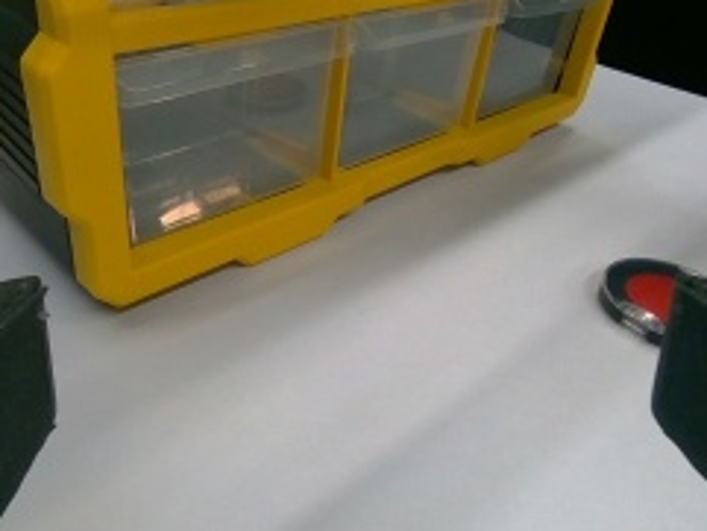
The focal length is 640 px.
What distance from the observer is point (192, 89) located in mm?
227

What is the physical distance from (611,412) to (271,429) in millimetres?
129

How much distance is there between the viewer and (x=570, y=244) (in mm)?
349

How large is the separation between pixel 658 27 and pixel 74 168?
0.925 meters

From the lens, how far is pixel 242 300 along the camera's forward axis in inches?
10.90

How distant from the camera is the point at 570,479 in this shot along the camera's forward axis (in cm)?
22.3

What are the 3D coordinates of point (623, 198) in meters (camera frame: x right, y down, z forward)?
(0.159, -0.040, 0.399)

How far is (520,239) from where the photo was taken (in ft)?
1.143

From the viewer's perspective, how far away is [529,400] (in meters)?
0.251

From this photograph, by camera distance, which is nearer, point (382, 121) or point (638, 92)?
point (382, 121)

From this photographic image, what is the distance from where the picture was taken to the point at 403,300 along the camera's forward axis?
292 millimetres

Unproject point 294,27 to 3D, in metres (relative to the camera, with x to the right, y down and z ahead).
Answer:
(-0.024, -0.096, 0.256)

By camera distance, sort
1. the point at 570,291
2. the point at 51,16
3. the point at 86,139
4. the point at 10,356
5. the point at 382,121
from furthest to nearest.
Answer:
the point at 382,121 > the point at 570,291 > the point at 86,139 > the point at 51,16 > the point at 10,356

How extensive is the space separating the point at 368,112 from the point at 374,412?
0.539 feet

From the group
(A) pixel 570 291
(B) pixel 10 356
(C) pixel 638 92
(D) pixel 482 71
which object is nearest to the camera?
(B) pixel 10 356

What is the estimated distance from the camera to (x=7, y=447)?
78mm

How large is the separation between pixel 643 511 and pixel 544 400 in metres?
0.050

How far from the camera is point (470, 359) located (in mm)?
266

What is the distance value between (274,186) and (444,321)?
0.101m

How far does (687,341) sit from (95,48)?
0.180 meters

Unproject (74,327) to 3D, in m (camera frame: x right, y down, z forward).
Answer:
(-0.114, 0.025, 0.249)

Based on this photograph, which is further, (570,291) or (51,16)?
(570,291)

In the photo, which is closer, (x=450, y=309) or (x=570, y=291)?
(x=450, y=309)
